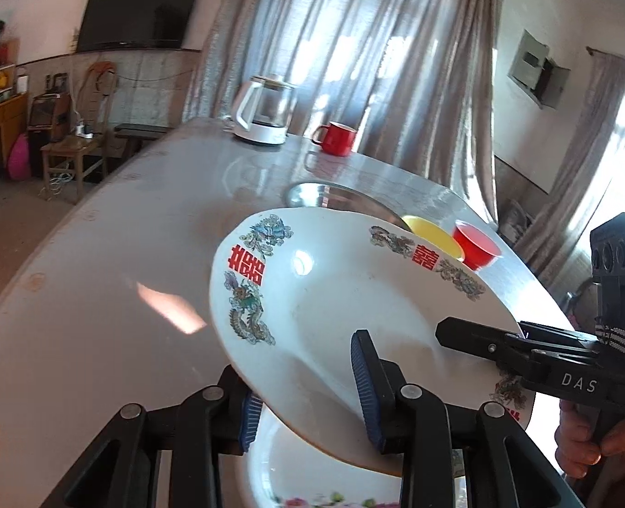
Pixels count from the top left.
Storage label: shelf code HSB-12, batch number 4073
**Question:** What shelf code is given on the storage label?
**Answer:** HSB-12

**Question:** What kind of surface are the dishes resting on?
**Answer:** A shiny, light-coloured tabletop

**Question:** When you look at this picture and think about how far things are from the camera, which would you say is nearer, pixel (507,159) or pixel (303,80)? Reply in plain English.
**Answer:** Should be pixel (303,80).

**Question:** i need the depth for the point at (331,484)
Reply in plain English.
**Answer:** The point at (331,484) sits about 0.13 metres away.

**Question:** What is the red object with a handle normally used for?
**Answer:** Drinking hot drinks

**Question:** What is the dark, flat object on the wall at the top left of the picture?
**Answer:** A television

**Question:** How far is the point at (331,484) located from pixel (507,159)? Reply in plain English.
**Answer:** roughly 2.94 metres

